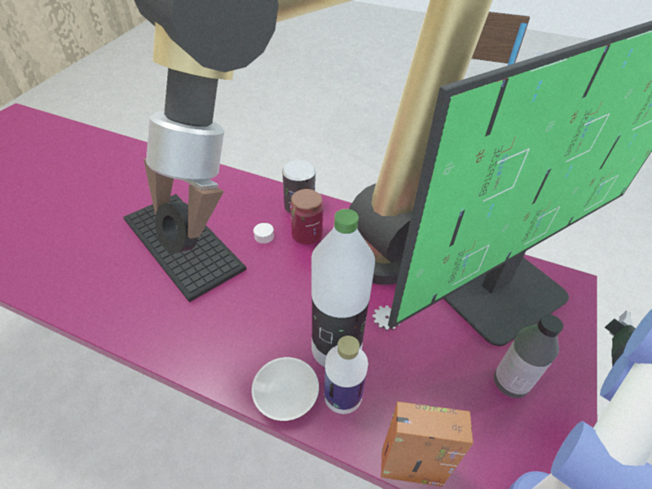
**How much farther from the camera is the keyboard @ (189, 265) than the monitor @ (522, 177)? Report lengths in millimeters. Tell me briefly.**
297 millimeters more distance.

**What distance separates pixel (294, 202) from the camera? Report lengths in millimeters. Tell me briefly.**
Roughly 876 millimeters.

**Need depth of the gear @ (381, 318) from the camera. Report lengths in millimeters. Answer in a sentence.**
It's 804 millimeters away.

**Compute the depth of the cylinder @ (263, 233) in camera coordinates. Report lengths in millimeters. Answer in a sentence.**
The cylinder @ (263, 233) sits about 933 millimeters away.

